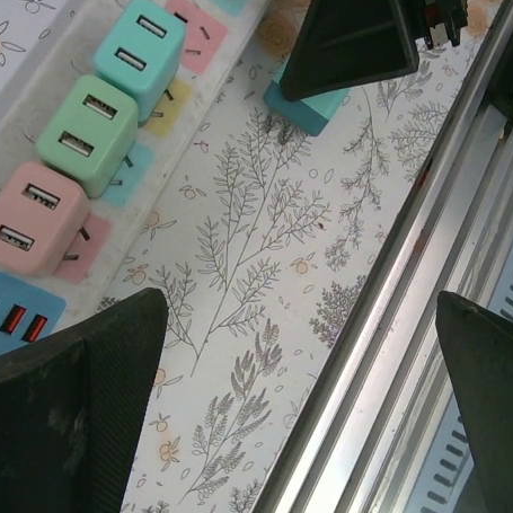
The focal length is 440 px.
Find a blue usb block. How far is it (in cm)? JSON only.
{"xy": [138, 55], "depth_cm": 18.2}
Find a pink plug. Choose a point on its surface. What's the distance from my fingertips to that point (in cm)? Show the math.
Where the fingertips would meet: pixel (299, 299), depth ≈ 14.9 cm
Pink plug: pixel (33, 222), depth ≈ 16.4 cm
Ahead = object depth - fingertip depth = 16.4 - 14.9 = 1.5 cm
Right of the fingertips ≈ -9.9 cm
Down from the fingertips ≈ -2.6 cm
Distance = √(ahead² + right² + down²) = √(1.5² + (-9.9)² + (-2.6)²) = 10.3 cm
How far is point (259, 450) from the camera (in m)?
0.266
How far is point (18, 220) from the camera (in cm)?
16.2
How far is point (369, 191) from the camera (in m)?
0.307
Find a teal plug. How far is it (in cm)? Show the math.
Pixel: (86, 141)
Edges: (64, 174), (120, 91)
Apparent span = √((120 - 64)² + (174 - 91)²) = 100 px
Physical span ≈ 4.0 cm
Distance = focal length × physical span / apparent span = 440 × 4.0 / 100 = 17.6 cm
